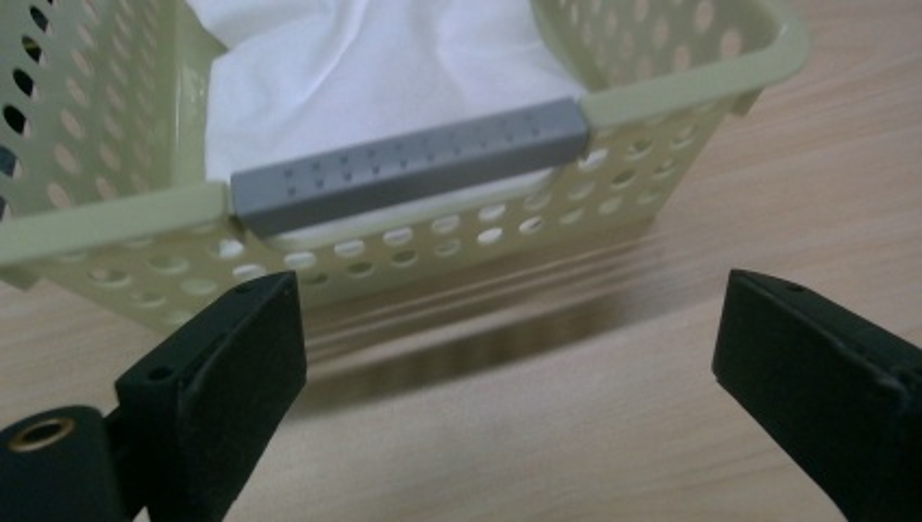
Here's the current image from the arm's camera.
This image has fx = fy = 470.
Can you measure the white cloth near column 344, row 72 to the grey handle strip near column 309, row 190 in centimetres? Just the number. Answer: 12.0
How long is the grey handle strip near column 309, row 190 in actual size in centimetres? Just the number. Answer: 7.8
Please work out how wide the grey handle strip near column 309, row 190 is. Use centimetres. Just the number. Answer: 1.4
